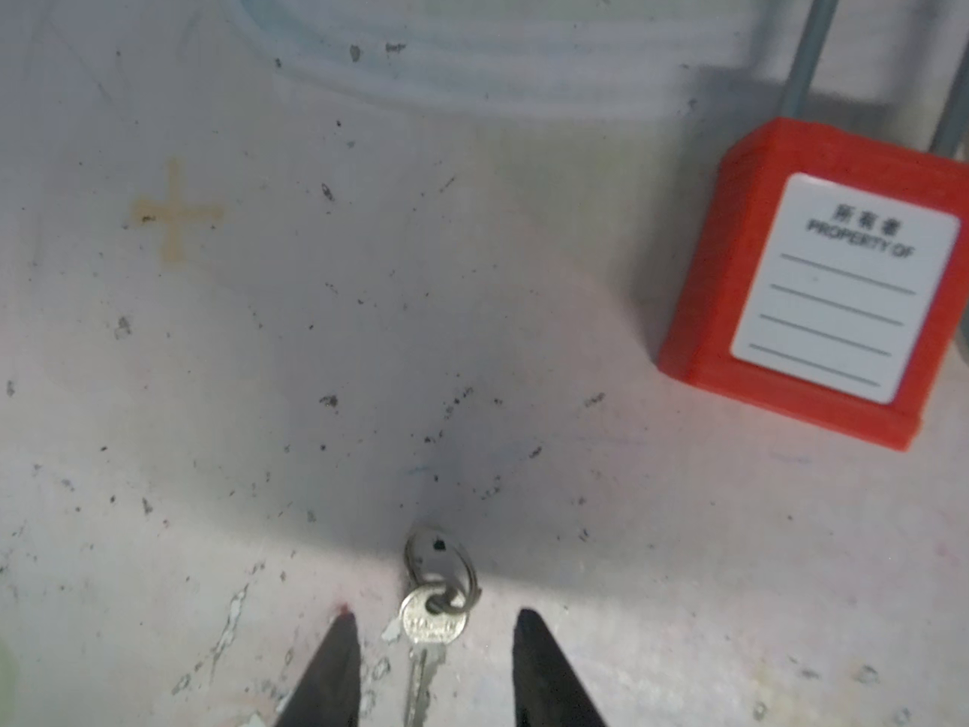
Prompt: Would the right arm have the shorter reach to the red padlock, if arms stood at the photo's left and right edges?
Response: yes

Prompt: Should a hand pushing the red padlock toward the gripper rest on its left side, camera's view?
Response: no

